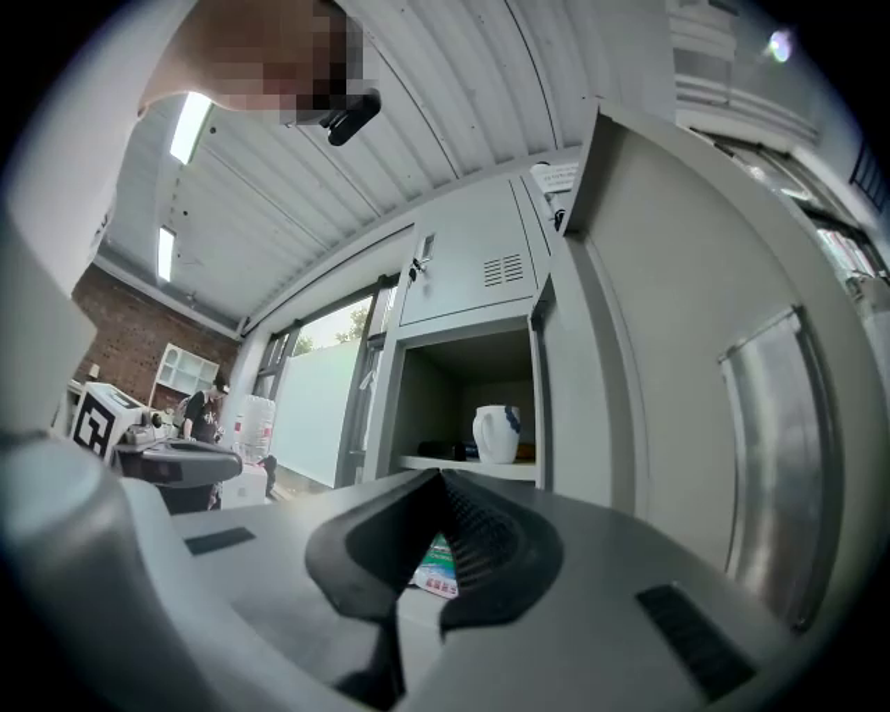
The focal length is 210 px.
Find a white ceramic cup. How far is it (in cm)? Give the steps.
Position in the image: (495, 433)
Edges: (473, 434), (519, 434)
Apparent size = 519 - 473 = 46 px
Actual size ≈ 7.4 cm
Distance = focal length · actual size / apparent size = 210 · 7.4 / 46 = 33.8 cm
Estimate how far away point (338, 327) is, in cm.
209.4
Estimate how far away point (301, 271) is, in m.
2.208
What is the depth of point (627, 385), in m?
0.100
